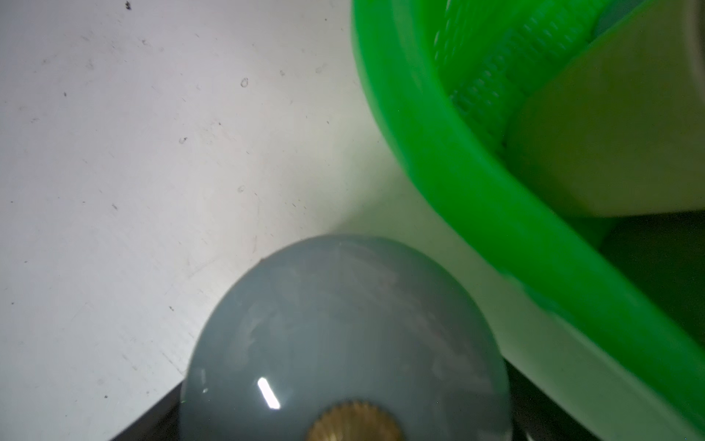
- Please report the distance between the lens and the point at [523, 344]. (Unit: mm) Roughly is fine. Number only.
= 143
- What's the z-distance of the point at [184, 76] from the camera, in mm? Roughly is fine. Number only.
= 146
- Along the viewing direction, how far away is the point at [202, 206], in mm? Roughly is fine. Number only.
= 142
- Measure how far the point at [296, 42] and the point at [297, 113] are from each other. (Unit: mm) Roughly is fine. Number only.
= 41
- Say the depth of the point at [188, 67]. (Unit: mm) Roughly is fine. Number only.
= 146
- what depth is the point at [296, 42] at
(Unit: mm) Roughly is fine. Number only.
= 149
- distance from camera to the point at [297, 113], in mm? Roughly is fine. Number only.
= 147
